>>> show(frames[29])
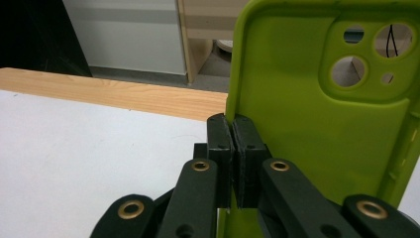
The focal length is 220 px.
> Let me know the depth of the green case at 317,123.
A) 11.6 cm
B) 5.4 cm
A) 11.6 cm
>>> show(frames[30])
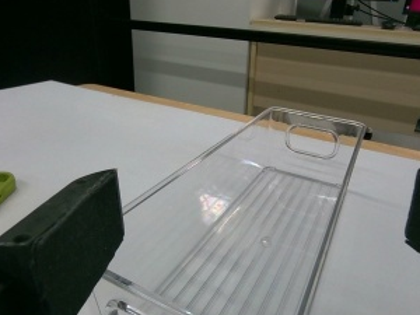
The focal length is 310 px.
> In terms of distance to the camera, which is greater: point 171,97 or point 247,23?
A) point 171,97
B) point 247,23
A) point 171,97
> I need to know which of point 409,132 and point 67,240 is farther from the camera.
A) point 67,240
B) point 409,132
B) point 409,132
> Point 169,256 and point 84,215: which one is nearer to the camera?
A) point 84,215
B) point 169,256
A) point 84,215
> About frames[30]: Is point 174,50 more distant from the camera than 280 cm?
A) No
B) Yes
A) No
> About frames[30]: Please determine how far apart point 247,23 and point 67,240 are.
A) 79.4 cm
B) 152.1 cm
B) 152.1 cm
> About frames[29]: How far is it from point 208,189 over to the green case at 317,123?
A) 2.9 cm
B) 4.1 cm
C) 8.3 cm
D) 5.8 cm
C) 8.3 cm
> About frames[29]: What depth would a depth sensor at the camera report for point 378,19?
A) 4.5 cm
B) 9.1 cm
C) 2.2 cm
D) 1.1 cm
B) 9.1 cm
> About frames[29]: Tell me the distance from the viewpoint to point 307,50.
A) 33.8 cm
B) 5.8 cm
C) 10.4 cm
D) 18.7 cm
C) 10.4 cm
